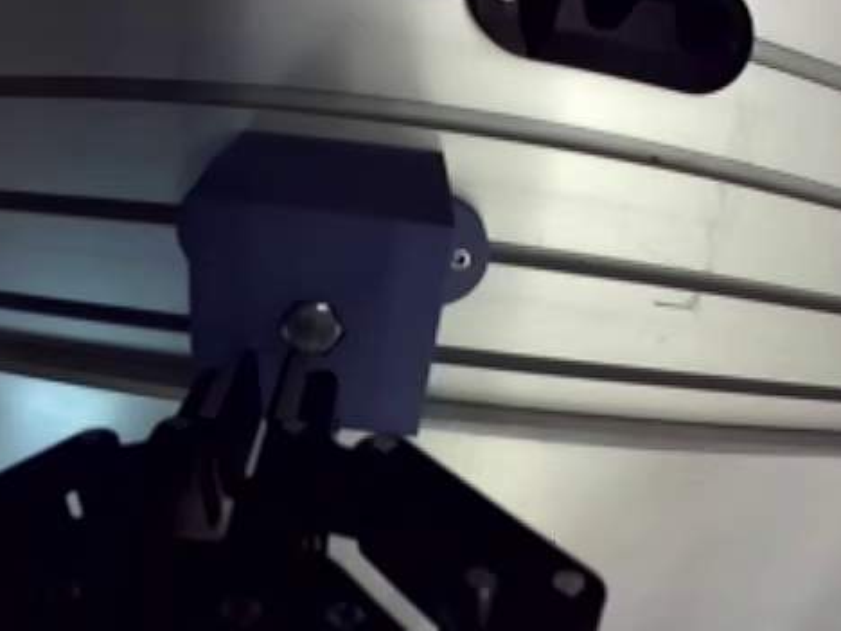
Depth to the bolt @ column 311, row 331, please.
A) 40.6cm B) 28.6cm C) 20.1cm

C

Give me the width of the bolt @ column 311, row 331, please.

1.7cm

